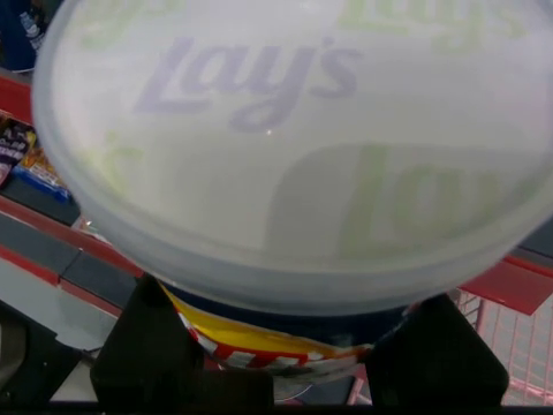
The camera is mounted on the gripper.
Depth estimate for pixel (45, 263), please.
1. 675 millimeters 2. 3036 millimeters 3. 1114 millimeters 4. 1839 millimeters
3.
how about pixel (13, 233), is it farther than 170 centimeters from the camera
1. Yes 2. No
2.
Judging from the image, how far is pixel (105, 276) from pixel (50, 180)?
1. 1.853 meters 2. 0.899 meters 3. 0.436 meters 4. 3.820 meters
3.
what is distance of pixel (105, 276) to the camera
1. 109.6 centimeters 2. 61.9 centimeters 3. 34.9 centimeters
1.
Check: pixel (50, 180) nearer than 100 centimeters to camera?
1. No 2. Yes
2.
